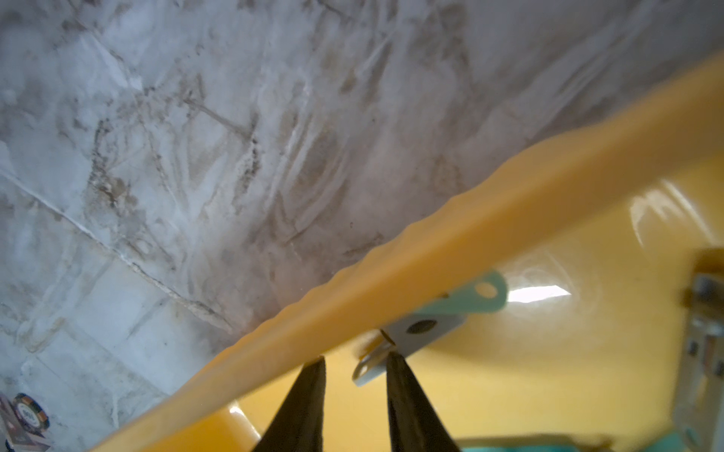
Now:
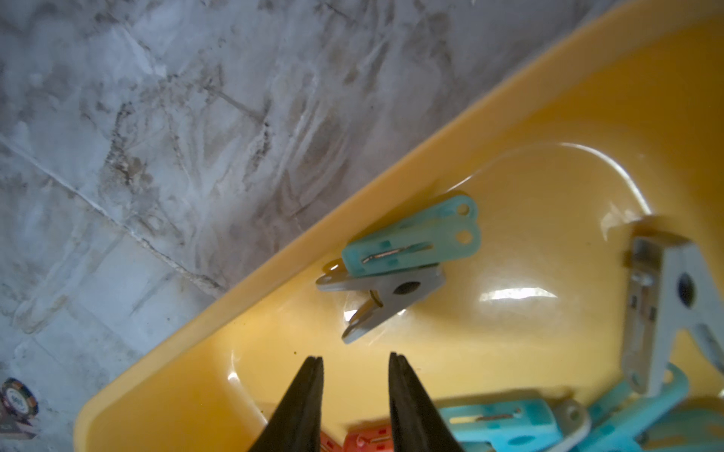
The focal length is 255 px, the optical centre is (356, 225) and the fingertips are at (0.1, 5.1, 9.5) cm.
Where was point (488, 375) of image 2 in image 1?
[511, 417]
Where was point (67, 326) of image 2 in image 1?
[68, 347]
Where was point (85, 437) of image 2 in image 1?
out of view
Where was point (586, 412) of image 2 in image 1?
out of view
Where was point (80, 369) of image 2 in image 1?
[84, 388]
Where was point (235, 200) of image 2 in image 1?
[226, 224]
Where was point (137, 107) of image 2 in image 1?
[115, 124]
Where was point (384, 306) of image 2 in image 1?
[396, 344]
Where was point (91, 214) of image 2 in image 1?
[80, 237]
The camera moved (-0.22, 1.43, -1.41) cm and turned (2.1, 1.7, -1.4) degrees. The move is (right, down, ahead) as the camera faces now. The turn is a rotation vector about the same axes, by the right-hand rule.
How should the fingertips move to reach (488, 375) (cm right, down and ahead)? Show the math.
Same point in image 1: (511, 417)
Lens distortion: small
Without the rotation = (511, 417) rotated by (-2.1, -1.7, 1.4) degrees = (500, 432)
Parallax in y = 432 - 375 = 57 px
Pixels from centre = 432 - 225 = 207 px
Depth = (focal length * move down - pixels from centre * move ahead) / parallax = (255 * 1.43 - 207 * (-1.41)) / 57 = (364.65 - (-291.87)) / 57 = 656.52 / 57 = 11.5 cm
Right of the camera: about 6.0 cm
Down from the camera: about 6.4 cm
From the fingertips = (right, down, depth) - fingertips = (6.0, 6.4, 11.5) - (0.1, 5.1, 9.5) = (5.9, 1.3, 2.0) cm
Would closing now pinch that exact spot? no
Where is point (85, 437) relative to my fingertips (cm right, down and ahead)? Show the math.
Same point in image 1: out of view, so can't triangulate
Estimated depth: about 9.2 cm
Right of the camera: about -9.8 cm
Down from the camera: about 7.2 cm
From the fingertips = (right, down, depth) - fingertips = (-9.8, 7.2, 9.2) - (0.1, 5.1, 9.5) = (-9.9, 2.1, -0.3) cm
Would closing now pinch that exact spot? no
